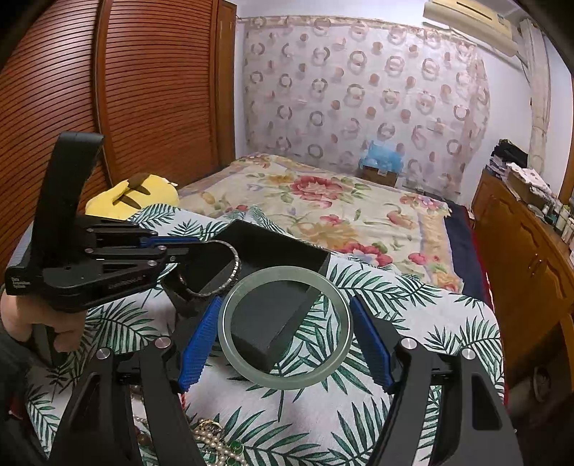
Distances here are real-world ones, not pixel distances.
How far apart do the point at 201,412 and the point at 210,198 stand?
0.900 m

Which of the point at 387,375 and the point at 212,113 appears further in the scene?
the point at 212,113

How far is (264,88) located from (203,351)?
7.525 ft

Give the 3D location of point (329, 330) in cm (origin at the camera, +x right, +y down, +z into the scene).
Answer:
(4.5, 10.2, 21.5)

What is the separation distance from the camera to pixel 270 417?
0.141 m

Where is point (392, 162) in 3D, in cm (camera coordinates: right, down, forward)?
(90.1, -61.5, 169.5)

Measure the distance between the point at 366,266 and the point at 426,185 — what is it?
6.181ft

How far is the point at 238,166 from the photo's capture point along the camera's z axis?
1286 millimetres

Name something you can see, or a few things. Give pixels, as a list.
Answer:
- pale green jade-like bangle [285,329]

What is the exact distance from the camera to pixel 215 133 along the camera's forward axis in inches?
48.84

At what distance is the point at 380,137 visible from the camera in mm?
1717

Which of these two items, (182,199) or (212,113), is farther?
(212,113)

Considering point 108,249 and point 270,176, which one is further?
point 270,176

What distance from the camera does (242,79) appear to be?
1.840 metres

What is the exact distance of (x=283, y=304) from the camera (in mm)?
238

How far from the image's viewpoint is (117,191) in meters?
0.563

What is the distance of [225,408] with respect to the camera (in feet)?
0.475

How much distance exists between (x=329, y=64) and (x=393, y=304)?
202.6 cm
